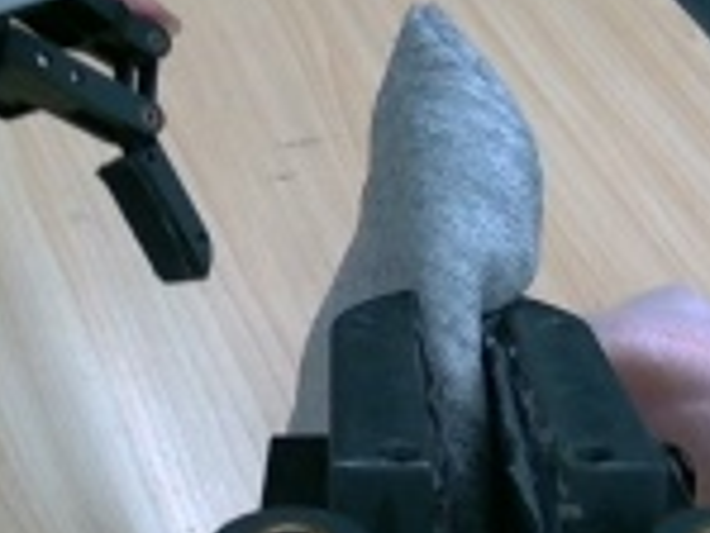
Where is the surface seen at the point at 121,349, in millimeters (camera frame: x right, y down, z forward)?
(-97, 35, 432)

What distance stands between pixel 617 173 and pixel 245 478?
267mm

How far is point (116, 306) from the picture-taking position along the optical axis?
44.4 cm

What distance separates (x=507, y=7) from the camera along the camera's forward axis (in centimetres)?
62.4

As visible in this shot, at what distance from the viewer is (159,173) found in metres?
0.287

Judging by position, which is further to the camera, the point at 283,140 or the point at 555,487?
the point at 283,140

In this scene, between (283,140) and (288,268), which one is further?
(283,140)

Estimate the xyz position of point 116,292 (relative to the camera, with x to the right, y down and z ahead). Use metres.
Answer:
(-0.103, 0.012, 0.449)

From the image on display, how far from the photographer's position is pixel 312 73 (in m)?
0.560

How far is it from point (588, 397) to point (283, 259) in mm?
394

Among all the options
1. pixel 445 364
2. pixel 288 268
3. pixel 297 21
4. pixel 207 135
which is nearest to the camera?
pixel 445 364

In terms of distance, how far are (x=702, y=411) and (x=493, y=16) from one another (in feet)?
1.395

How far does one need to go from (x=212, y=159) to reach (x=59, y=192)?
75 millimetres

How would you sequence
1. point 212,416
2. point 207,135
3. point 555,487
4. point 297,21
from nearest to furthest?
point 555,487 < point 212,416 < point 207,135 < point 297,21

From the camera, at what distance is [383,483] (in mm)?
76

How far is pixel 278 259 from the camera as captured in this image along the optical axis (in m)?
0.475

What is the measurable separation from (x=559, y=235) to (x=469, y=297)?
0.419m

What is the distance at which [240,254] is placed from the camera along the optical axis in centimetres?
47.4

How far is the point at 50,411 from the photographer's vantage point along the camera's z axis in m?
0.408

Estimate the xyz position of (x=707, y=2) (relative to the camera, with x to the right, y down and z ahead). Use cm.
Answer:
(58.7, -43.8, 173.3)

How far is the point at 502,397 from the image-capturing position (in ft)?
0.305

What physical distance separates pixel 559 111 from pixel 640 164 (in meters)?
0.053
